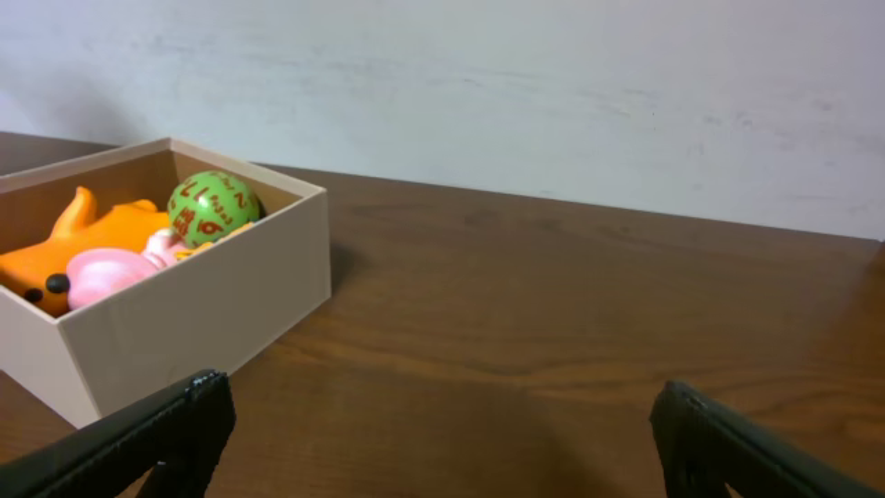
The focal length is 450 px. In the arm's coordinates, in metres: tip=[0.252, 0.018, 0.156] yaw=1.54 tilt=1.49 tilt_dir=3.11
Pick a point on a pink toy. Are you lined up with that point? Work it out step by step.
Pink toy: pixel (105, 270)
Where the gripper would land if it went straight down: below the picture
Gap right in the picture ≈ -0.212 m
Gap up in the picture ≈ 0.174 m
Picture right, in the arm's axes = (cos(yaw), sin(yaw)) = (cos(1.54), sin(1.54)) = (0.031, 1.000)
Picture up, in the arm's axes = (-sin(yaw), cos(yaw)) = (-1.000, 0.031)
Move = gap right × picture right + gap up × picture up = -0.212 × (0.031, 1.000) + 0.174 × (-1.000, 0.031) = (-0.181, -0.207) m
Goal = tip + move = (0.252, 0.018) + (-0.181, -0.207) = (0.071, -0.189) m
Length of the move = √((-0.181)² + (-0.207)²) = 0.275 m
Lined up (within 0.02 m)? 0.275 ≥ 0.02, so no
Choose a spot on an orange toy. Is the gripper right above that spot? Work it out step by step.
Orange toy: pixel (32, 264)
Where the gripper would land if it went straight down: below the picture
Gap right in the picture ≈ -0.266 m
Gap up in the picture ≈ 0.181 m
Picture right, in the arm's axes = (cos(yaw), sin(yaw)) = (cos(1.54), sin(1.54)) = (0.031, 1.000)
Picture up, in the arm's axes = (-sin(yaw), cos(yaw)) = (-1.000, 0.031)
Move = gap right × picture right + gap up × picture up = -0.266 × (0.031, 1.000) + 0.181 × (-1.000, 0.031) = (-0.189, -0.260) m
Goal = tip + move = (0.252, 0.018) + (-0.189, -0.260) = (0.063, -0.242) m
Length of the move = √((-0.189)² + (-0.260)²) = 0.321 m
Lined up (within 0.02 m)? 0.321 ≥ 0.02, so no
